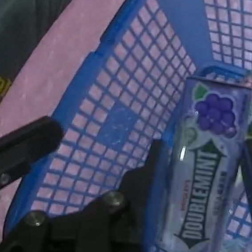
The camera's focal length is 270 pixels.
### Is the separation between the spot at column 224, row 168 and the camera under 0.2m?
yes

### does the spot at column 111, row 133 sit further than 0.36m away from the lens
no

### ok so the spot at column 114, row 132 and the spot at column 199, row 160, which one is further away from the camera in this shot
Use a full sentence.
Of the spot at column 114, row 132 and the spot at column 199, row 160, the camera is farther from the spot at column 114, row 132.

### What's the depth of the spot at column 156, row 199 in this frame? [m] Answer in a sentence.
The distance from the camera to the spot at column 156, row 199 comes out to 0.090m.

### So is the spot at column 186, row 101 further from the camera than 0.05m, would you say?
yes

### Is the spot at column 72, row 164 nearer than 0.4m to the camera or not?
yes

